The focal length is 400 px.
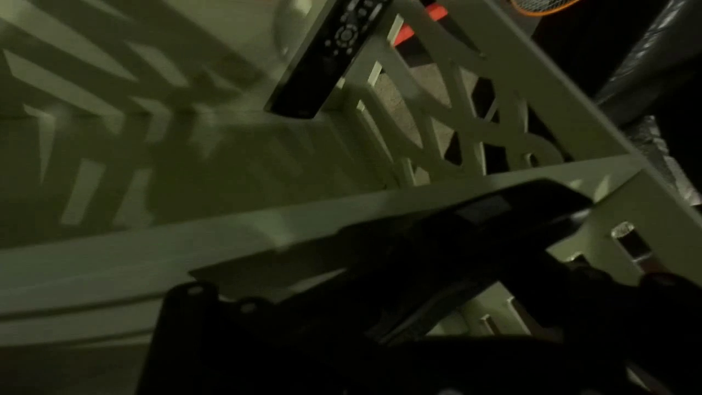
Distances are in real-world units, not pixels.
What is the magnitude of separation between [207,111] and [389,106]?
0.712ft

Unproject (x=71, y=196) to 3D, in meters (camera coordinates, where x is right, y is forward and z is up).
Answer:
(-0.253, 0.362, 0.003)

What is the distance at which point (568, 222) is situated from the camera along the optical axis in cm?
15.1

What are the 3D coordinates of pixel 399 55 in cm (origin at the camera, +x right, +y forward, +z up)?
(5.1, 44.9, 16.1)

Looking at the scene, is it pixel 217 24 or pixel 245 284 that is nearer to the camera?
pixel 245 284

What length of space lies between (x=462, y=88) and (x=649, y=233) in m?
0.20

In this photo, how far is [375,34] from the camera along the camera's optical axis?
1.536ft

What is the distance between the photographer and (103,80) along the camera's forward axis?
382 mm

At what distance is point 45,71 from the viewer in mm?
354

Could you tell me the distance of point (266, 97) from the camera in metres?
0.48

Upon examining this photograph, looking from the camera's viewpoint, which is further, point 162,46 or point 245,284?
point 162,46

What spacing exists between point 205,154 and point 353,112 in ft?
0.67

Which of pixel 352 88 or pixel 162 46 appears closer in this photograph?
pixel 162 46

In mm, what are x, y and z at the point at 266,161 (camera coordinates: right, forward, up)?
(-101, 467, 45)

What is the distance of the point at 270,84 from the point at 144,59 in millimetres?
131

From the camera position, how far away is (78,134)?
0.40 m

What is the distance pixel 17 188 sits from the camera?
346 mm

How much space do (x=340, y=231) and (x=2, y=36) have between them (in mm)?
351

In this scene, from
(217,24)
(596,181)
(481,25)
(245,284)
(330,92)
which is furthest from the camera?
(330,92)

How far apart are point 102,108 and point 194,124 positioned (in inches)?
3.54

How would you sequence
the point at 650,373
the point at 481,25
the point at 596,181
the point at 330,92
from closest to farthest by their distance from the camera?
the point at 650,373
the point at 596,181
the point at 481,25
the point at 330,92

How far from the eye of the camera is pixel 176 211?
1.282ft

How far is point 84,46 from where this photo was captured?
35.1 cm
